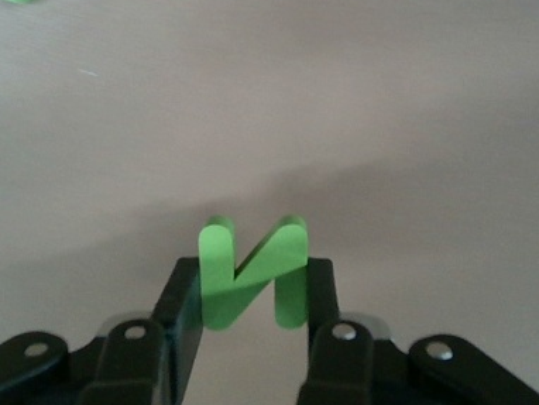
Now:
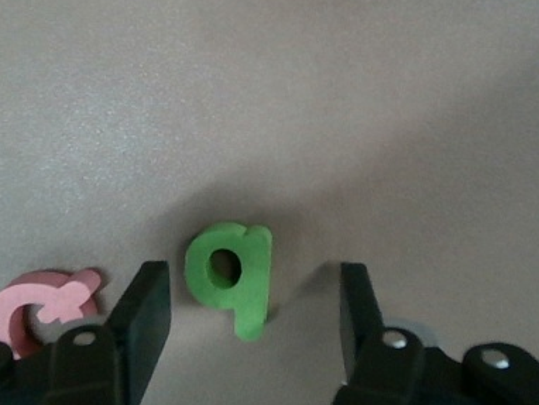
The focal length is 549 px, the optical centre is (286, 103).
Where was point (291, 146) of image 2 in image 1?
out of view
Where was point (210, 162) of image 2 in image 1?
out of view
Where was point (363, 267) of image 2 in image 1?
on the gripper
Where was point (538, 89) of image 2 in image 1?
out of view
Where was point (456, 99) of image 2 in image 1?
out of view
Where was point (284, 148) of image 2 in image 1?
out of view
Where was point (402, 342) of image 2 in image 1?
on the gripper
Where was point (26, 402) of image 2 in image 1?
on the gripper
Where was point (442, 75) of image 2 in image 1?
out of view
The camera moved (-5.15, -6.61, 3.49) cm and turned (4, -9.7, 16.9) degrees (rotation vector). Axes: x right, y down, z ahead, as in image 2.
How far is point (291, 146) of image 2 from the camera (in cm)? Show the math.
Match in image 1: out of view, so can't triangulate
Depth ≈ 16.0 cm
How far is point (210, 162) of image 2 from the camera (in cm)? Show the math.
Match in image 1: out of view, so can't triangulate
Depth ≈ 16.2 cm
